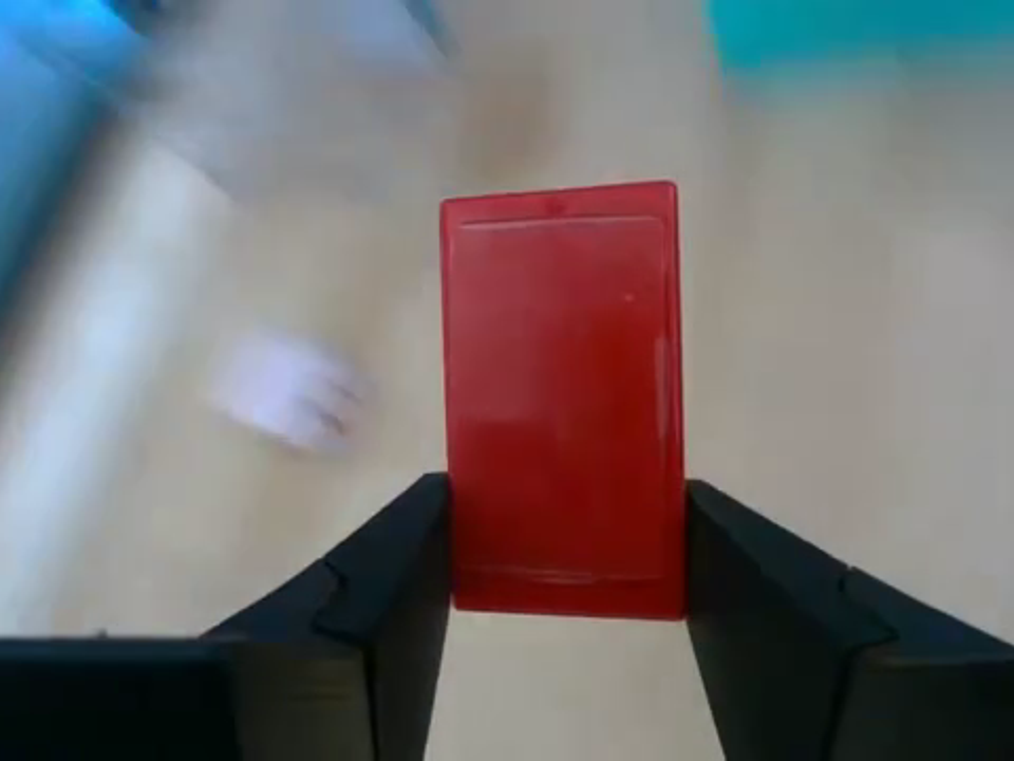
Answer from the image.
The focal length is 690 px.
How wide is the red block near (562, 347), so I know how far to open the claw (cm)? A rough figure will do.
3 centimeters
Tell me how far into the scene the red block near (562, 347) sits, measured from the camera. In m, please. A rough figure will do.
0.10 meters
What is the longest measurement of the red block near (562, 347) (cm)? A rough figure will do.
6 centimeters
